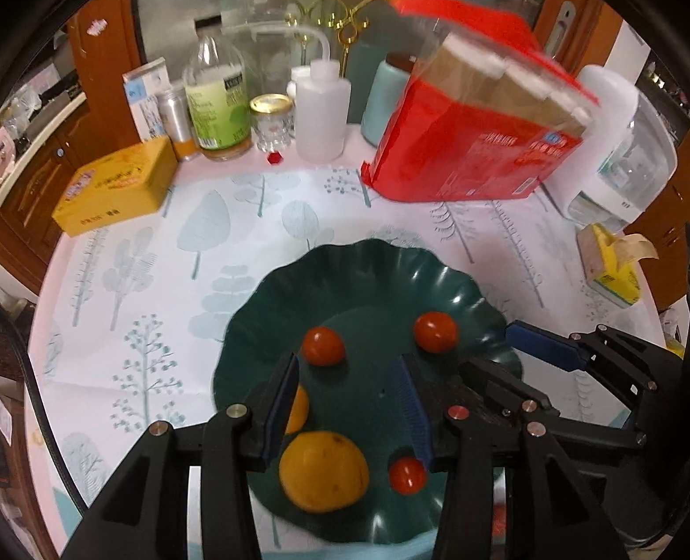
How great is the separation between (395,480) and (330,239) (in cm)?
21.1

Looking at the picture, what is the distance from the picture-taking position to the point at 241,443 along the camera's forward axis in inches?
2.53

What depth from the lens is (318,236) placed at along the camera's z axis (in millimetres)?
256

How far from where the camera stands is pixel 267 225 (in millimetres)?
257

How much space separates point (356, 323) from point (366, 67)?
359mm

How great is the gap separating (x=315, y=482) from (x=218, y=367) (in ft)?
0.32

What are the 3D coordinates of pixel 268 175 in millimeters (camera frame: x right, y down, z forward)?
(-89, -123, 293)

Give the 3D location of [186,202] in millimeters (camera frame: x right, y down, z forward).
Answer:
(-180, -91, 263)

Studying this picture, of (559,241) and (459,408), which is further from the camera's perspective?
(559,241)

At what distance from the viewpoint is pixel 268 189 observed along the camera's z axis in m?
0.28

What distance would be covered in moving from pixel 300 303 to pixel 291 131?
22.9cm

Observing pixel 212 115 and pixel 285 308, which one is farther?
pixel 212 115

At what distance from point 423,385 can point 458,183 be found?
247 mm

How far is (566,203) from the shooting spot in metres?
0.32

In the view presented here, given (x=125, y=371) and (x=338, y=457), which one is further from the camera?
(x=125, y=371)

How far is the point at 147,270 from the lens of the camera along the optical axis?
0.22 metres

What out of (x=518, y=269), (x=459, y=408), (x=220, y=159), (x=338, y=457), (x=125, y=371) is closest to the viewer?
(x=459, y=408)

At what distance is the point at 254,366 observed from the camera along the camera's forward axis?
177mm

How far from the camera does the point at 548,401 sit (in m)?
0.09

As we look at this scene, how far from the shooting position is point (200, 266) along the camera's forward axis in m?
0.23

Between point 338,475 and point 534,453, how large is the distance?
4.19 inches

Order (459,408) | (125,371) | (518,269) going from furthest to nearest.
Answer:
(518,269) > (125,371) > (459,408)

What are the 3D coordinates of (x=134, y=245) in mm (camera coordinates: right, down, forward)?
(-228, -41, 229)
